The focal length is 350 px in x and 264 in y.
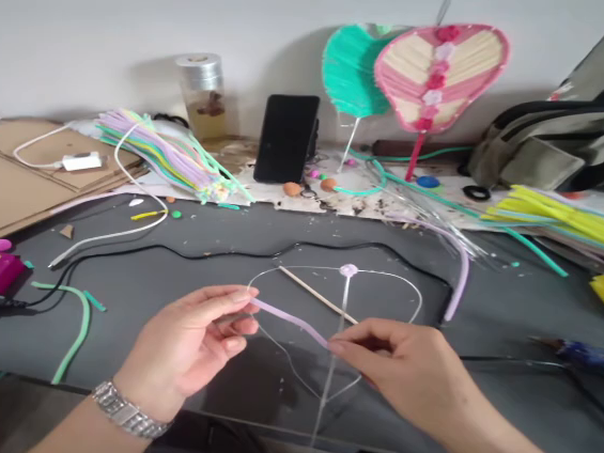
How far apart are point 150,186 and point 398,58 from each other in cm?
41.2

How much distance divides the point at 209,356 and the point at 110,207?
0.37 metres

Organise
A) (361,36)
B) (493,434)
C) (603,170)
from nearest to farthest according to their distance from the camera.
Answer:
(493,434)
(361,36)
(603,170)

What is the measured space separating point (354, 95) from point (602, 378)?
514mm

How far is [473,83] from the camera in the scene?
1.781 ft

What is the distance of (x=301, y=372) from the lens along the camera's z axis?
1.085ft

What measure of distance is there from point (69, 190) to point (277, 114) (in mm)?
349

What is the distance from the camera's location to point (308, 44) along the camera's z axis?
23.41 inches

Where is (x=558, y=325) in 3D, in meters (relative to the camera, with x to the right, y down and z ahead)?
(0.264, 0.142, 0.418)

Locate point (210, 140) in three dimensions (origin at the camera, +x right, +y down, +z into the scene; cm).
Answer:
(-18.1, -21.9, 67.6)

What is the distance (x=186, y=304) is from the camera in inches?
11.16

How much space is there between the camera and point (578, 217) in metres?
0.50

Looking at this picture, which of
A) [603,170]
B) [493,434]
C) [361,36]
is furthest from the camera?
[603,170]

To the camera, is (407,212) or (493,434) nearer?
(493,434)

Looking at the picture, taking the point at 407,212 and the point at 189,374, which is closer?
the point at 189,374

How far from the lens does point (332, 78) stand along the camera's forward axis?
1.766 feet

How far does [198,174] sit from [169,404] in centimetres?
38.7

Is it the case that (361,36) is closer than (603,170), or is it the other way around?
(361,36)

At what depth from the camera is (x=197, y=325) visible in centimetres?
24.6

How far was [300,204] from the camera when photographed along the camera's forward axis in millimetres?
534

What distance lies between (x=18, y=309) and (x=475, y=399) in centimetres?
44.4

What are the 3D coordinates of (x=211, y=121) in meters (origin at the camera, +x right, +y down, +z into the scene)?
(-0.164, -0.241, 0.614)

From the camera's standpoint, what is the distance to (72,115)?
667 millimetres
